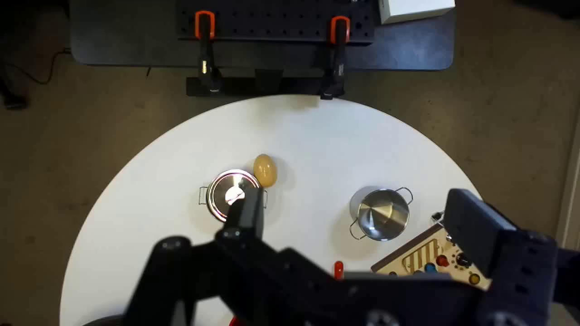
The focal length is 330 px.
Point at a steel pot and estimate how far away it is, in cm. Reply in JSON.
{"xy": [379, 206], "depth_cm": 60.0}
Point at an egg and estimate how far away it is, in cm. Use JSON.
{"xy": [264, 166], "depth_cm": 60.4}
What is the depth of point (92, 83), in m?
1.45
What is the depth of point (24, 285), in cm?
148.8
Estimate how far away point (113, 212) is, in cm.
63.9
